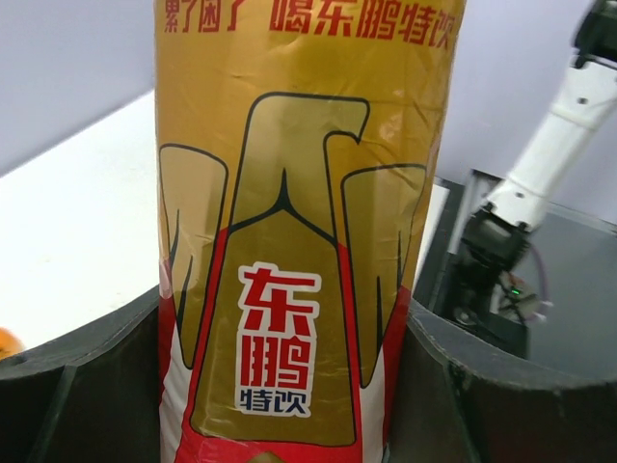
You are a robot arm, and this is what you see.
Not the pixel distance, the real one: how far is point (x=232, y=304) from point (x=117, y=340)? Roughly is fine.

Around 3 cm.

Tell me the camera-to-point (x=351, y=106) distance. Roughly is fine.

Its depth is about 7 cm.

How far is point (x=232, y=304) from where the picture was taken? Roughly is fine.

Close to 8 cm.

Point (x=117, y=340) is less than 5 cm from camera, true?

no

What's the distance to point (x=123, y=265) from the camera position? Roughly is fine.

59 cm or so.

